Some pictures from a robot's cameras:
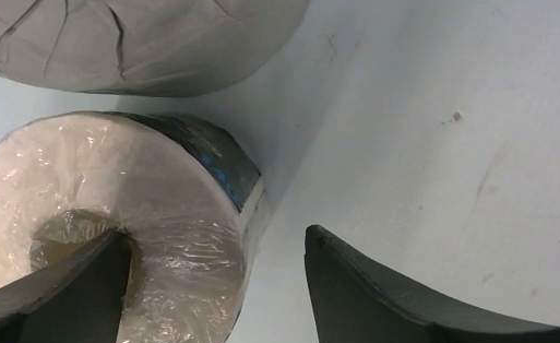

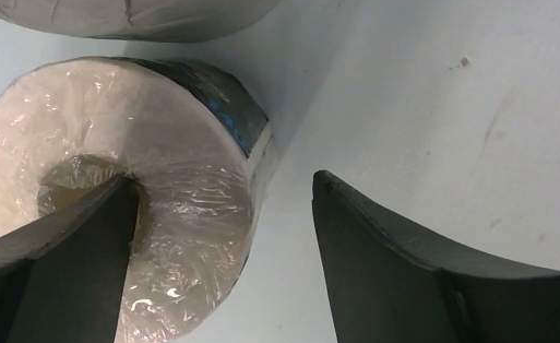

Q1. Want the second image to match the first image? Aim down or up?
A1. up

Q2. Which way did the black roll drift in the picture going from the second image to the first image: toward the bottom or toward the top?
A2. toward the bottom

